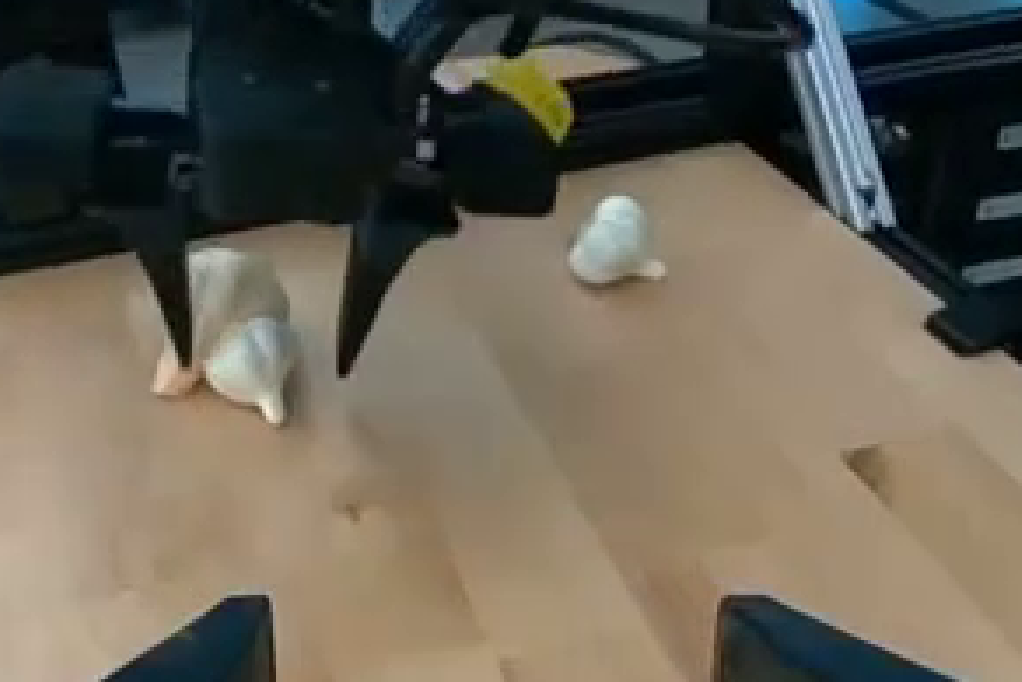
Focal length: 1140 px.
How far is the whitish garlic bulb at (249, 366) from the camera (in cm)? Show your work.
Physical size ≈ 3.3 cm
Opposite edges: (242, 405), (258, 319)
Apparent size = sqrt((258 - 242)^2 + (405 - 319)^2) = 87 px
Distance from the camera = focal length * physical size / apparent size = 1140 * 3.3 / 87 = 43.2 cm
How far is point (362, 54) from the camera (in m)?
0.315
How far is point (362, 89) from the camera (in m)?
0.310
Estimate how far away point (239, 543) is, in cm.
37.8
